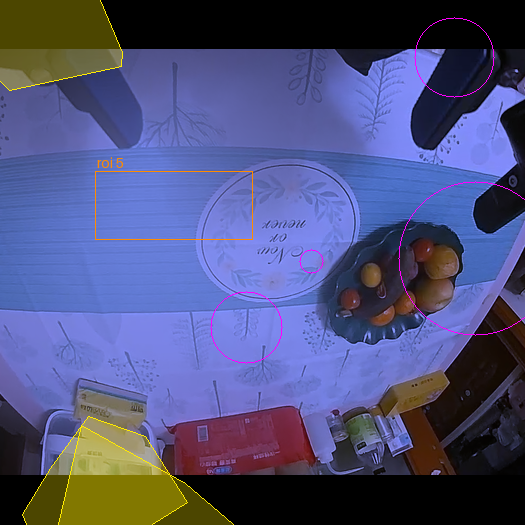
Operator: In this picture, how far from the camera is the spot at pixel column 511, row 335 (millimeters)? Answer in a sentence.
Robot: The image puts the spot at pixel column 511, row 335 at a depth of 1106 mm.
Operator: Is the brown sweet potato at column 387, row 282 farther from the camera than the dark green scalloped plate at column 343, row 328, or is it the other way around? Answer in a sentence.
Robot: Of the brown sweet potato at column 387, row 282 and the dark green scalloped plate at column 343, row 328, the one sitting further away is the dark green scalloped plate.
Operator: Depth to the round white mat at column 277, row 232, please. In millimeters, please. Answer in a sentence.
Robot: From where the picture was taken, the round white mat at column 277, row 232 is about 384 mm away.
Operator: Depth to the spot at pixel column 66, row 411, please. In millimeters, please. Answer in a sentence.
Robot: The depth of the spot at pixel column 66, row 411 is 552 mm.
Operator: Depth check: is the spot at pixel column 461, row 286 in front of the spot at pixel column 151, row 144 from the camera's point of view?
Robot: No
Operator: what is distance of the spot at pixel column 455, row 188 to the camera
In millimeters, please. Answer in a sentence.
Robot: From the viewpoint of this photo, the spot at pixel column 455, row 188 is 391 mm away.
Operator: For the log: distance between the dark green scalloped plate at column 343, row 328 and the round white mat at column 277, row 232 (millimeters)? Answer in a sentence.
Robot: Measured in 3D, the distance from the dark green scalloped plate at column 343, row 328 to the round white mat at column 277, row 232 is 209 mm.
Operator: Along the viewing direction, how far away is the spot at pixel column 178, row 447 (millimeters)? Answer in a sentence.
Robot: The depth at the spot at pixel column 178, row 447 is 592 mm.
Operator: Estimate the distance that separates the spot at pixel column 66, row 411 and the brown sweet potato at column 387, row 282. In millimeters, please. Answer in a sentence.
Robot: The Euclidean distance from the spot at pixel column 66, row 411 to the brown sweet potato at column 387, row 282 measures 690 mm.
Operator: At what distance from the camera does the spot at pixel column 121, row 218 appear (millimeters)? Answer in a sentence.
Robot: The spot at pixel column 121, row 218 lies at roughly 332 mm from the camera.
